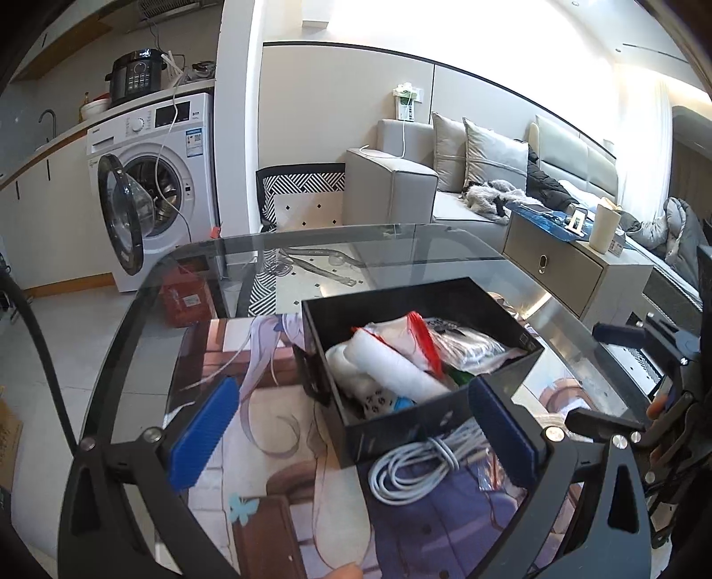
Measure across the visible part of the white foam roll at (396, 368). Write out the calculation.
Actual size ≈ 2.5 cm
Endpoints: (384, 387), (404, 358)
Size in pixels = √((404 - 384)² + (387 - 358)²) = 35 px
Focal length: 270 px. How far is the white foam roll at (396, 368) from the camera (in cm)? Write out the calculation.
Distance = focal length × actual size / size in pixels = 270 × 2.5 / 35 = 19.3 cm
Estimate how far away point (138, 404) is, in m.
0.191
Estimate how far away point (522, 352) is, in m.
0.204
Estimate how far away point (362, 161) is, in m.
1.179
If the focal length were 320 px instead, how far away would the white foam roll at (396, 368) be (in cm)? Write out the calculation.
Distance = focal length × actual size / size in pixels = 320 × 2.5 / 35 = 22.9 cm
